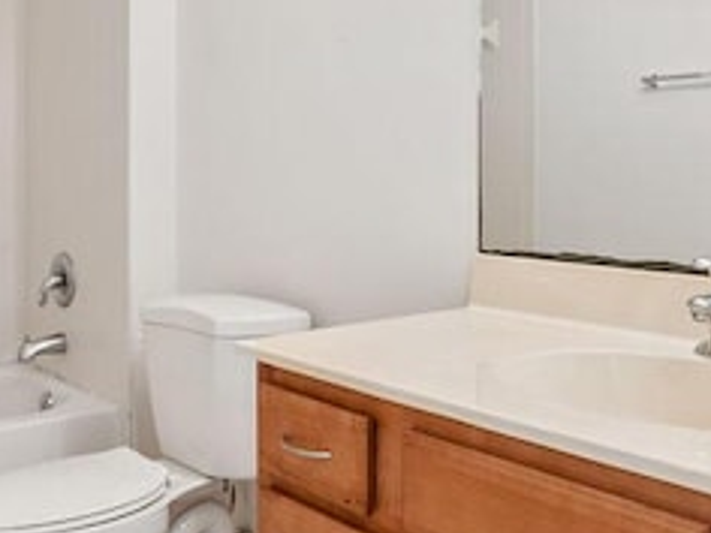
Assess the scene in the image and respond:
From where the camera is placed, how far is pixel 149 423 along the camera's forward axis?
7.78ft

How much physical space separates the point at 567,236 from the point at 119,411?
1.44m

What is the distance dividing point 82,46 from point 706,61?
1.85 m

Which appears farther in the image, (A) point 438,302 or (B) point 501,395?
(A) point 438,302

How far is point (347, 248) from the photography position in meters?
1.88

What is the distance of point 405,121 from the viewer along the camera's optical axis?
1.73 meters

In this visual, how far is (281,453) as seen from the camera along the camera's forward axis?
1283mm

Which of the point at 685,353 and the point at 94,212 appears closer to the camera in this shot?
the point at 685,353

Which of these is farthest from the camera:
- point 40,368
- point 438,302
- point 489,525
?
point 40,368

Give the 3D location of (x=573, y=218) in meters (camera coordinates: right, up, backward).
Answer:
(0.37, 0.09, -1.48)

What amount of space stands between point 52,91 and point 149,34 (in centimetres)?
57

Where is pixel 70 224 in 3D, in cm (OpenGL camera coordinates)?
(-88, 14, -262)

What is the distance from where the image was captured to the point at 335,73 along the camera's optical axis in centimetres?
187

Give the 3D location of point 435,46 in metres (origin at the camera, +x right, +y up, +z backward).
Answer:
(0.15, 0.43, -1.65)

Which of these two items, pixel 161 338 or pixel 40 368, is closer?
pixel 161 338

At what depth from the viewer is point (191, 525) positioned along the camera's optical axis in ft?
6.61

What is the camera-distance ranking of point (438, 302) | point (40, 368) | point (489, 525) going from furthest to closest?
point (40, 368), point (438, 302), point (489, 525)

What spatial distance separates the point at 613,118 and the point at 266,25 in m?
0.95

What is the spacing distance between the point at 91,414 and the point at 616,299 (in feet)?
5.06

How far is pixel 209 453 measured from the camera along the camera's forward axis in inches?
76.0

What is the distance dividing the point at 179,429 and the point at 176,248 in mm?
599

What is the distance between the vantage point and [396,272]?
5.85 ft

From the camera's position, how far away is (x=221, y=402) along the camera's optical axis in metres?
1.88
